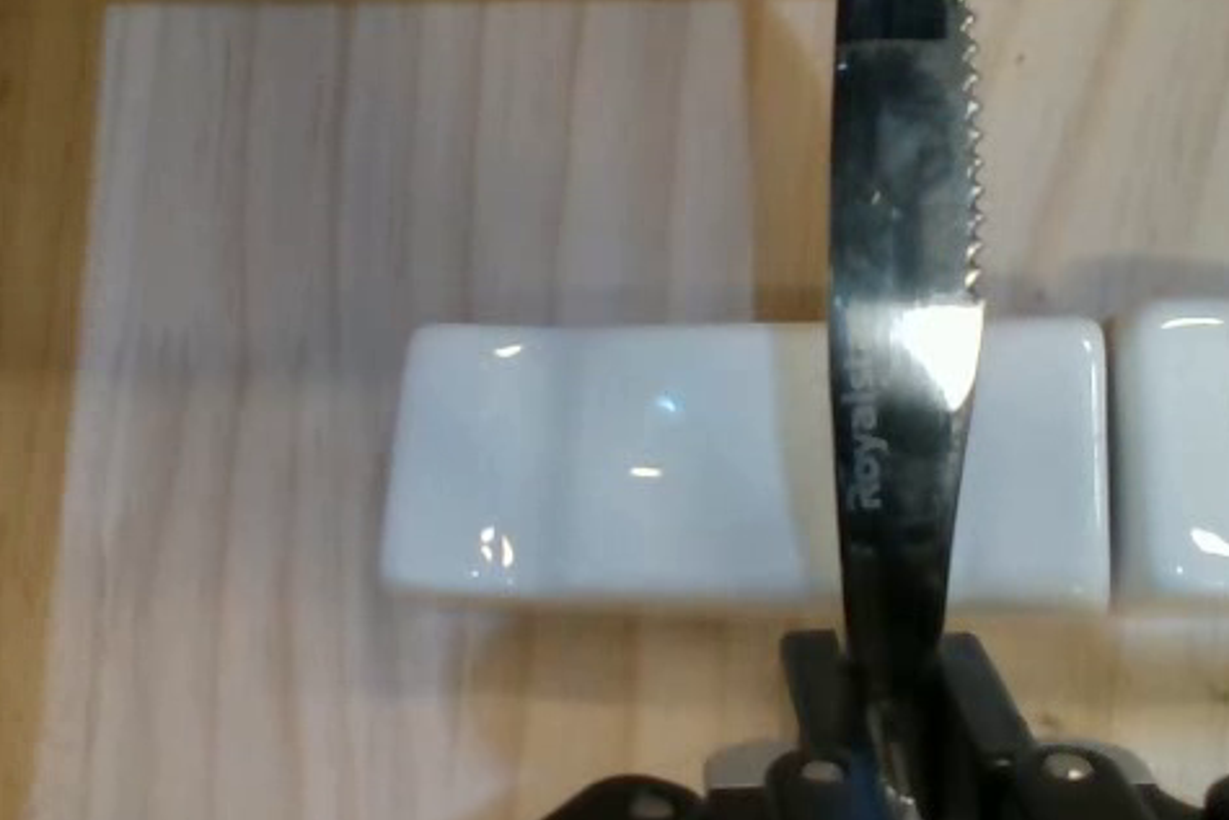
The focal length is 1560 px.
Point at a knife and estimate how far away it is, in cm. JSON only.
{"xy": [904, 311], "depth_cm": 16.8}
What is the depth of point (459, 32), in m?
0.277
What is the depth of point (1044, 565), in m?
0.225
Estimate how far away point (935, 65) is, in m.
0.164
